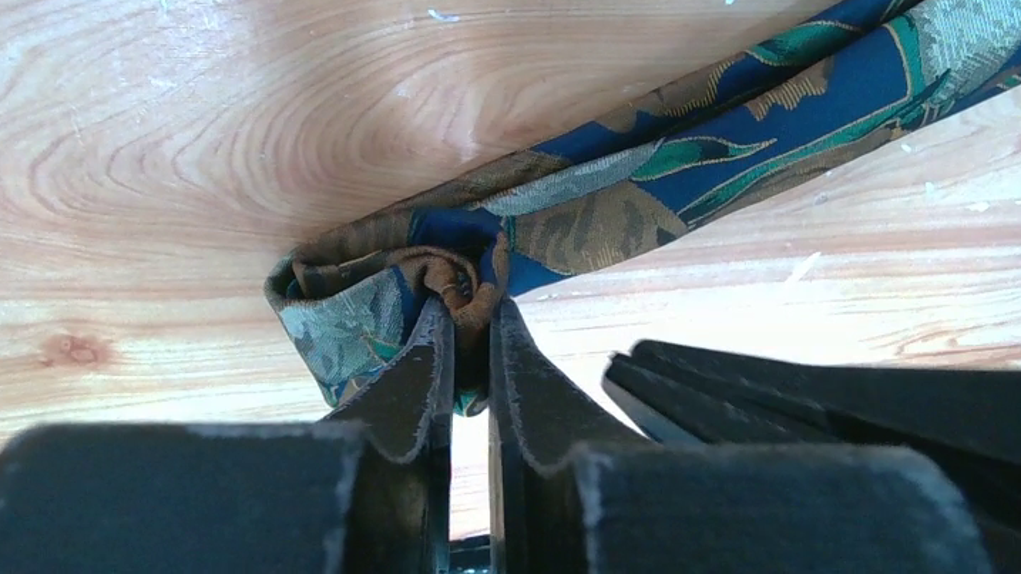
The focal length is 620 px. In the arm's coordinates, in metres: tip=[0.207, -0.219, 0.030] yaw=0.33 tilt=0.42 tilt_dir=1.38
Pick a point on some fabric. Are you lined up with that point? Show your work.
Fabric: pixel (954, 29)
Where the gripper would land: (457, 259)
Gap right in the image ≈ 0.117 m
Gap up in the image ≈ 0.063 m
Image right, in the arm's axes = (cos(yaw), sin(yaw)) = (cos(0.33), sin(0.33)) = (0.946, 0.324)
Image up, in the arm's axes = (-sin(yaw), cos(yaw)) = (-0.324, 0.946)
Move = gap right × image right + gap up × image up = 0.117 × (0.946, 0.324) + 0.063 × (-0.324, 0.946) = (0.090, 0.098) m
New position = tip + move = (0.207, -0.219) + (0.090, 0.098) = (0.297, -0.121) m
Distance to move = √(0.090² + 0.098²) = 0.133 m
Lined up (within 0.02 m)? 0.133 ≥ 0.02, so no
